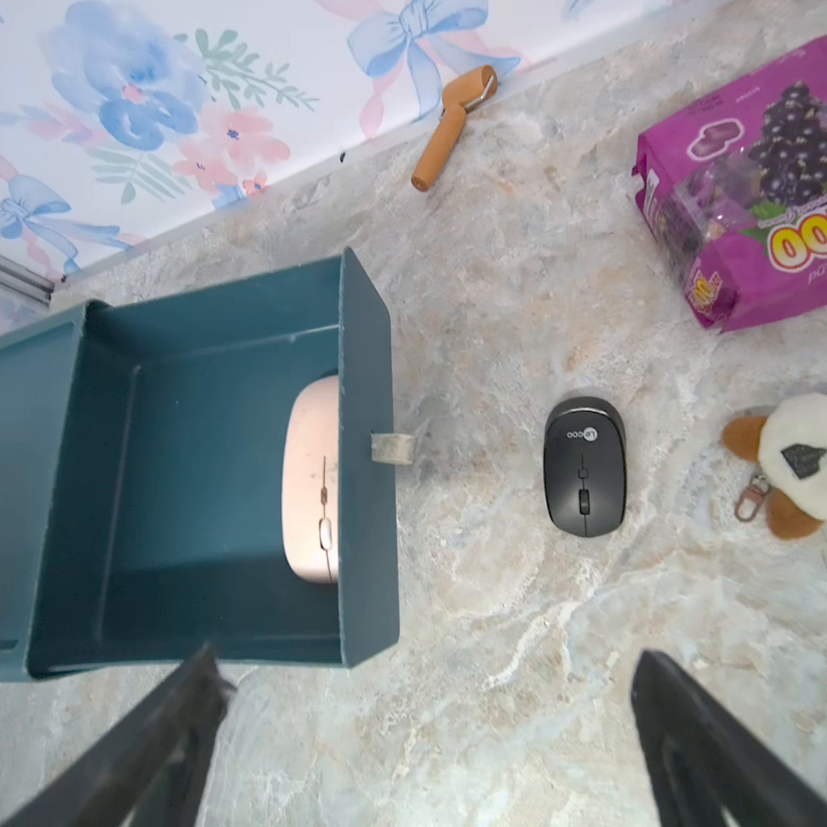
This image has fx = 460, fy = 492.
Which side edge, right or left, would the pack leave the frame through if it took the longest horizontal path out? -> left
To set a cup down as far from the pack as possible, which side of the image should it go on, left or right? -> left
